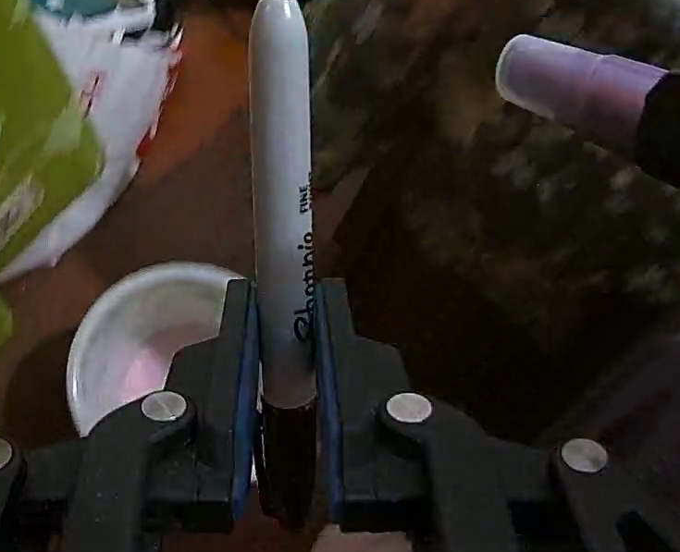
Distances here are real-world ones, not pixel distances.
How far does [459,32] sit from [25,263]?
52.3cm

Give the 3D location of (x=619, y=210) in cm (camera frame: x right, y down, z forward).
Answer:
(17.2, -3.3, 31.9)

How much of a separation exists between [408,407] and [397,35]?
27.4cm

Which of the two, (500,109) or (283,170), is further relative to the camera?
(500,109)

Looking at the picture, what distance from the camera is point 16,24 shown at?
0.178m

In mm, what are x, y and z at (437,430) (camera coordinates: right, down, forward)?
(14, 23, 80)

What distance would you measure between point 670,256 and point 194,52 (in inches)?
25.53

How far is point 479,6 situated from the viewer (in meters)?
0.274

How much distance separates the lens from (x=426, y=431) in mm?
80

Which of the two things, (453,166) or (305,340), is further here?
(453,166)

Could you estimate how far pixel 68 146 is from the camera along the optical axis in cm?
26.7

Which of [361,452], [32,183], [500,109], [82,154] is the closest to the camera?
[361,452]

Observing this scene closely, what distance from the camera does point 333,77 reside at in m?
0.351

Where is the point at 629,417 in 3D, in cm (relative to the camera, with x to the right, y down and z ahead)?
(14.0, 7.5, 24.7)

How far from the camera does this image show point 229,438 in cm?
8.0

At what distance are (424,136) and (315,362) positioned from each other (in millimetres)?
315

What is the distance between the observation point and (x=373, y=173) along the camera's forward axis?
0.507 metres

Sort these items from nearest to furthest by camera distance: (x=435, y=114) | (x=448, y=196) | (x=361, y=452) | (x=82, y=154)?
(x=361, y=452), (x=82, y=154), (x=435, y=114), (x=448, y=196)

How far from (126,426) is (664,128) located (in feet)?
0.356

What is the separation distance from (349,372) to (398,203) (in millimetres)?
393

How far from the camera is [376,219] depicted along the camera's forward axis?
0.552 meters

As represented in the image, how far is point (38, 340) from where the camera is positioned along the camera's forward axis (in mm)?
583

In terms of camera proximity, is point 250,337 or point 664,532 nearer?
point 664,532
